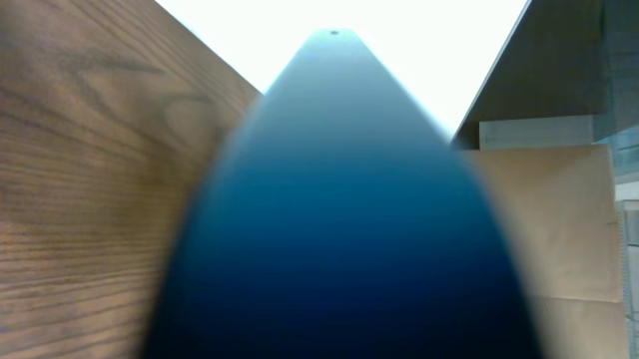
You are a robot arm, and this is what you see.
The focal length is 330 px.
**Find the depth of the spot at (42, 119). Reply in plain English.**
The spot at (42, 119) appears at a camera distance of 216 mm.

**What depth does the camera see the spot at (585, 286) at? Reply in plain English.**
Relative to the camera, the spot at (585, 286) sits at a depth of 827 mm.

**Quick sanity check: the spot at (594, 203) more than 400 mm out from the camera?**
Yes.

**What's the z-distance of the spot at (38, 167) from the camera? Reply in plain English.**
The distance from the camera to the spot at (38, 167) comes out to 214 mm.

